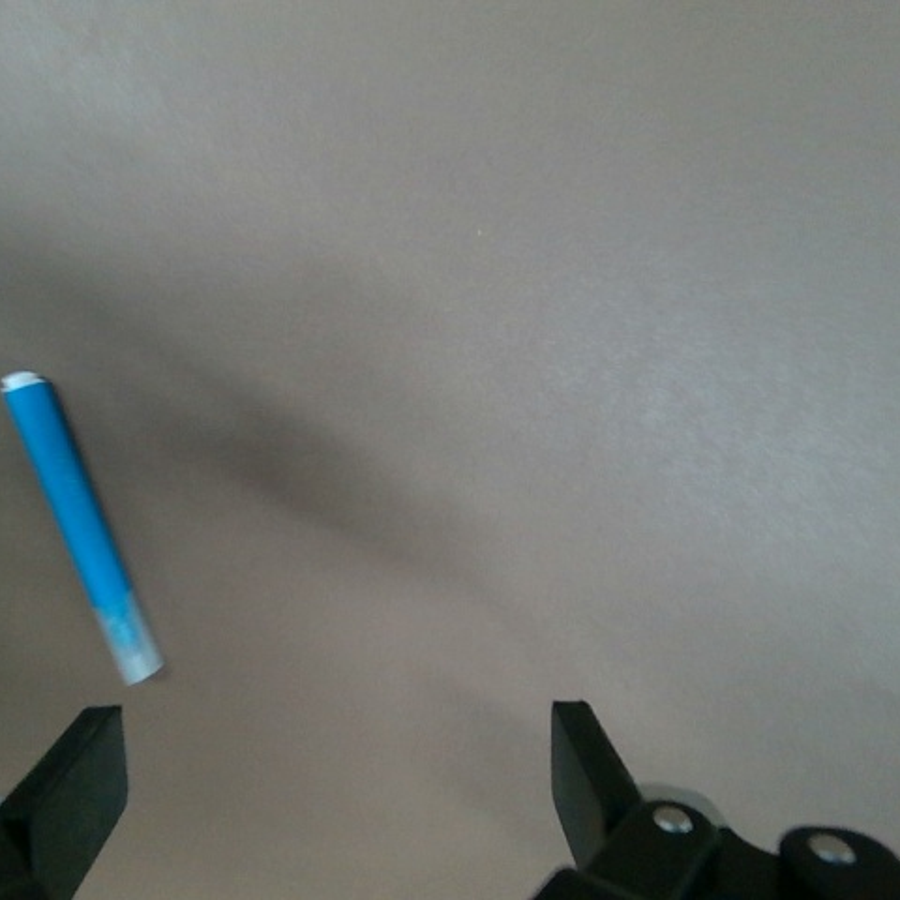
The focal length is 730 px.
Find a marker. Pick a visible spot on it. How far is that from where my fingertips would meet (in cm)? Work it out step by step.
Where the fingertips would meet: at (339, 717), depth ≈ 16.4 cm
Marker: at (34, 407), depth ≈ 27.8 cm
Ahead = object depth - fingertip depth = 27.8 - 16.4 = 11.4 cm
Right of the fingertips ≈ -12.5 cm
Down from the fingertips ≈ -7.7 cm
Total distance = sqrt(ahead^2 + right^2 + down^2) = sqrt(11.4^2 + (-12.5)^2 + (-7.7)^2) = 18.6 cm
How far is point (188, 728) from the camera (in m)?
0.31
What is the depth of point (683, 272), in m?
0.26
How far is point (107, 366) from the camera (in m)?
0.28
